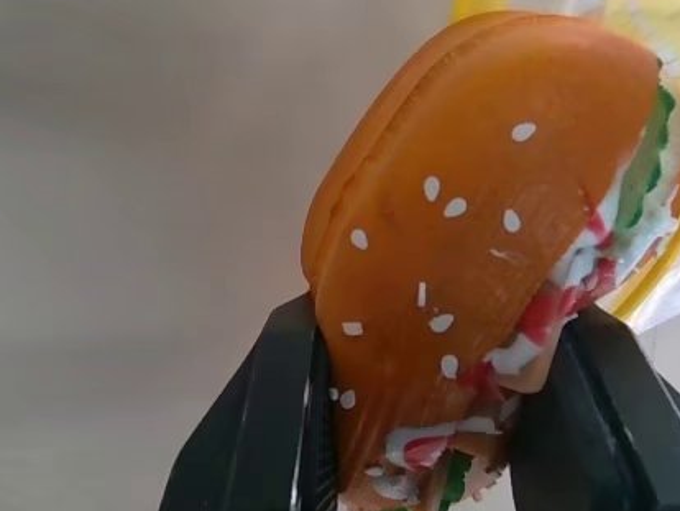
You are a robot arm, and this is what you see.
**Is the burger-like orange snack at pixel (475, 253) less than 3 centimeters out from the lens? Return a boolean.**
False

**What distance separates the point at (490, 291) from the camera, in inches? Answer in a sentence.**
The point at (490, 291) lies at roughly 2.5 inches from the camera.

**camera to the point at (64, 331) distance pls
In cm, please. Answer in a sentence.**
The depth of the point at (64, 331) is 10.2 centimeters.

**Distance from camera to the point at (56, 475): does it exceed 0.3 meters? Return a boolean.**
False

